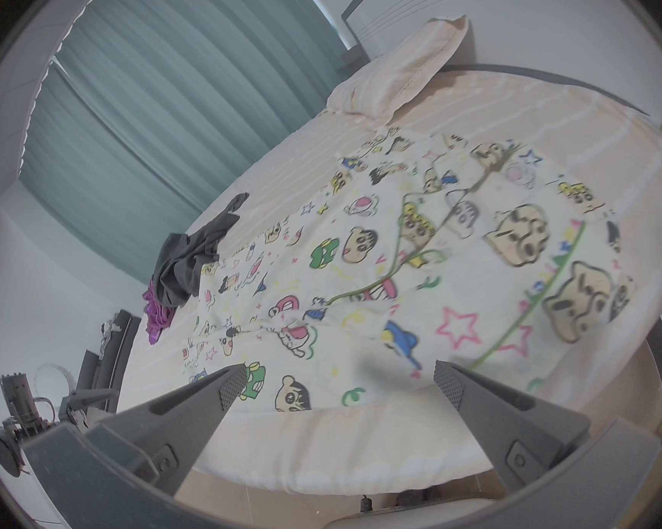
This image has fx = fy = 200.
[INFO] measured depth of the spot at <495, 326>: 9.8 centimetres
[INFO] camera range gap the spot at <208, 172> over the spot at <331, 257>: 114.3 centimetres
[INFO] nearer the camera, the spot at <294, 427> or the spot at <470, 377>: the spot at <470, 377>
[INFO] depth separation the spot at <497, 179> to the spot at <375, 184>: 10.5 centimetres
